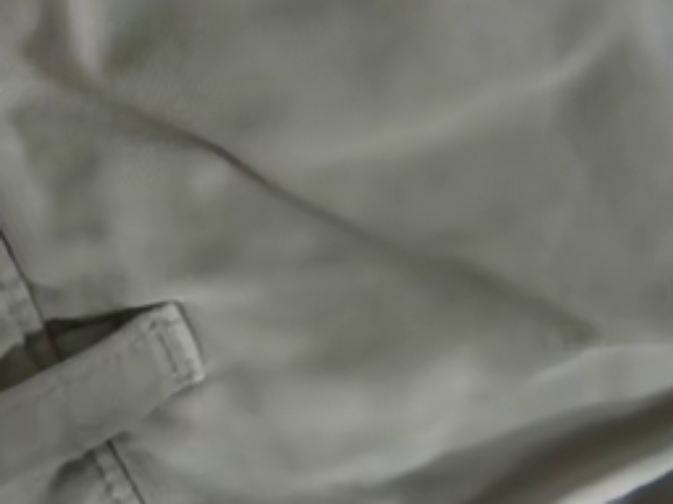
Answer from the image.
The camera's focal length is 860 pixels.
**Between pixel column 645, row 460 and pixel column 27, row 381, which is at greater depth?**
pixel column 645, row 460

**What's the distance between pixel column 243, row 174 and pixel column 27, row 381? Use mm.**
40

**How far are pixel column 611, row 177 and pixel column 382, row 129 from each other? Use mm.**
33

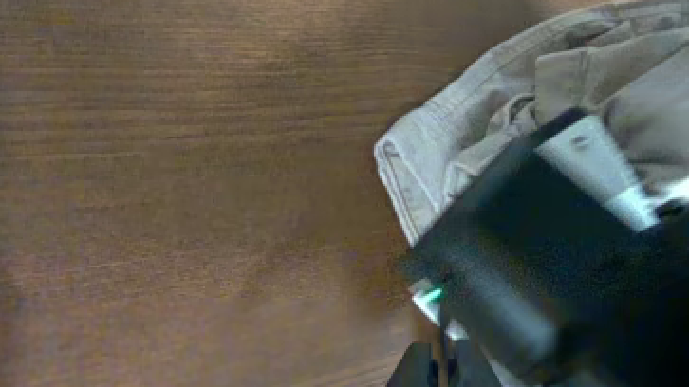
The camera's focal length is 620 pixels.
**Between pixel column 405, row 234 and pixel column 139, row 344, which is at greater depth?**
pixel column 405, row 234

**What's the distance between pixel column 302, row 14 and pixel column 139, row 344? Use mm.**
197

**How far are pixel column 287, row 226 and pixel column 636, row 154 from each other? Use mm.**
186

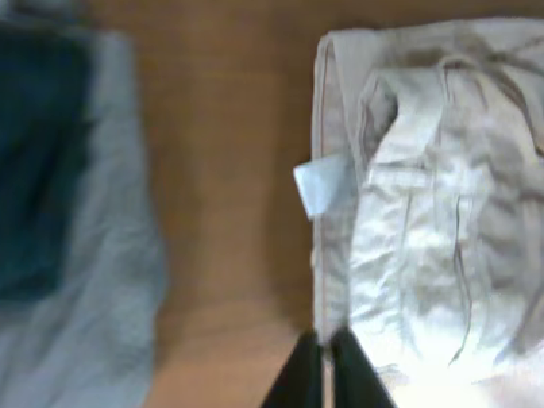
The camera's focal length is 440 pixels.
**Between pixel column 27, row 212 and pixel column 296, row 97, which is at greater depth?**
pixel column 296, row 97

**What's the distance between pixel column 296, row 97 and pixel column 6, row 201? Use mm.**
185

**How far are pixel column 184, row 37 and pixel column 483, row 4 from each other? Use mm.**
236

